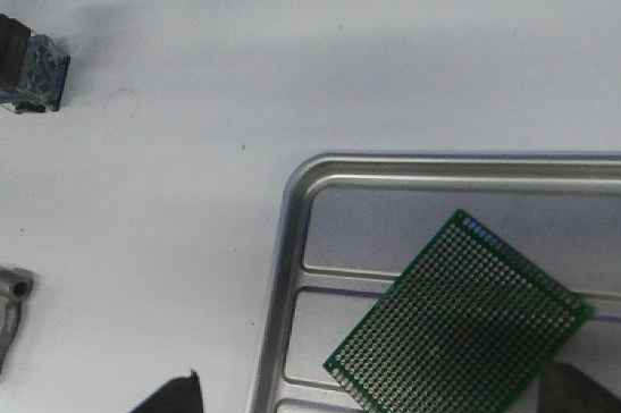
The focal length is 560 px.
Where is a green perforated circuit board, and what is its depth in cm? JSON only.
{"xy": [460, 340], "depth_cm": 20.4}
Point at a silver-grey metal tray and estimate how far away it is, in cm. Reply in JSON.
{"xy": [274, 376], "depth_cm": 22.1}
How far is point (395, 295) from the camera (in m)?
0.215
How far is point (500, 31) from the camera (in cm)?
23.2
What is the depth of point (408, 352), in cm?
20.8
